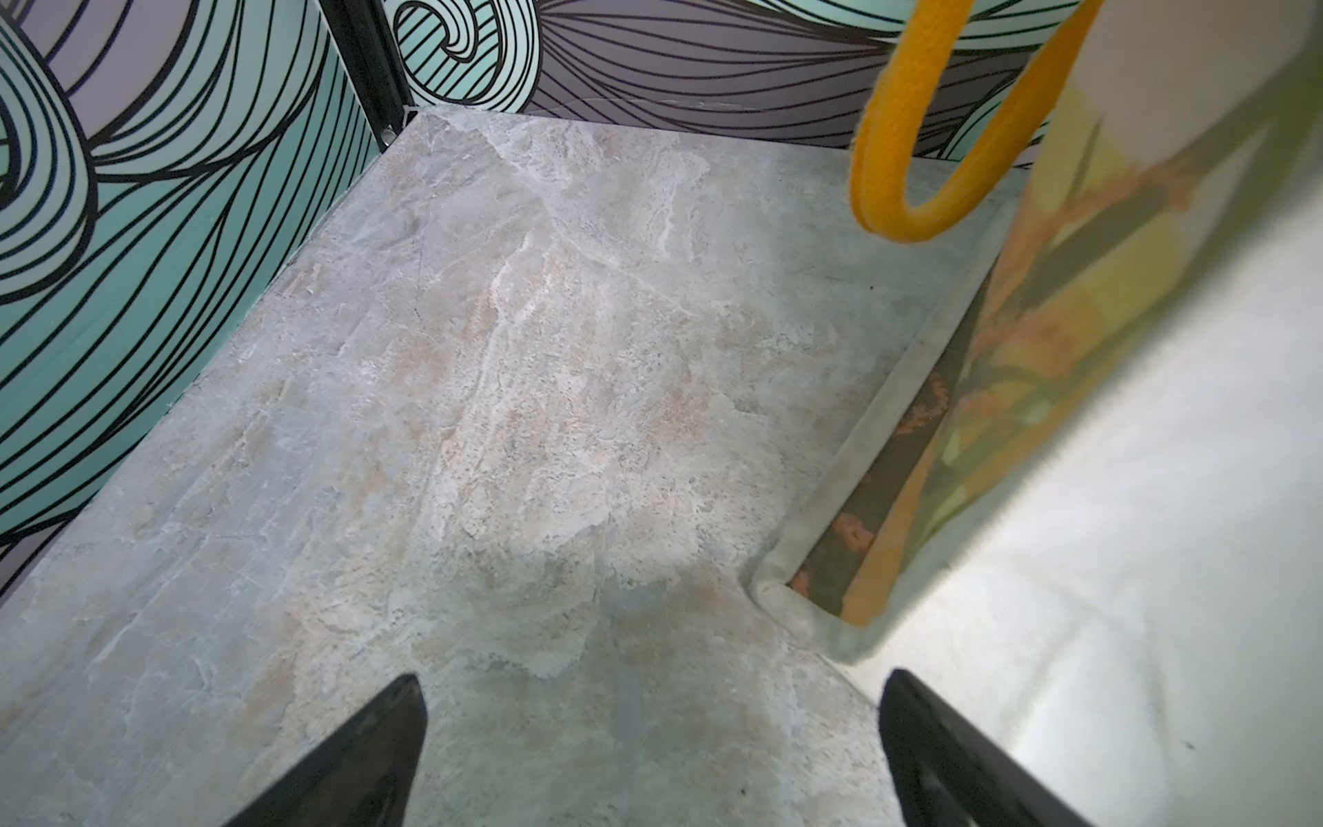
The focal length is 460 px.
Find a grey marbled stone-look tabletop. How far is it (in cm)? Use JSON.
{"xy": [466, 394], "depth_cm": 21.3}
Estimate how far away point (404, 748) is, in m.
0.086
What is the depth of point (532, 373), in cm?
22.0
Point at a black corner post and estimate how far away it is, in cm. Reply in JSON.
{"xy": [366, 63], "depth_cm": 35.9}
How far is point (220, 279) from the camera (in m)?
0.280
